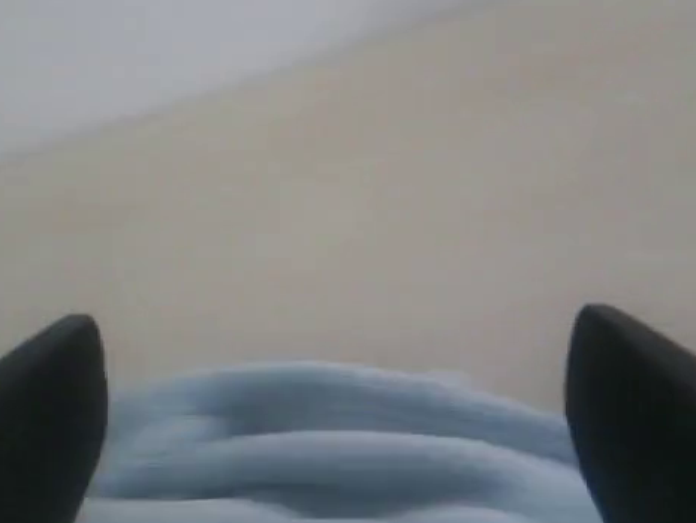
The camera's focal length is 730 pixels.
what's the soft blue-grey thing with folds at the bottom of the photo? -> folded or bunched-up cloth
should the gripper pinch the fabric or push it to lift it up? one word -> pinch
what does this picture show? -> a blurry close-up of a bunched blue-grey cloth between two dark gripper fingers, with a plain beige surface behind it and a pale grey area at the top left.
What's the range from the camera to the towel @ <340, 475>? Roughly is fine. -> That's 326mm.
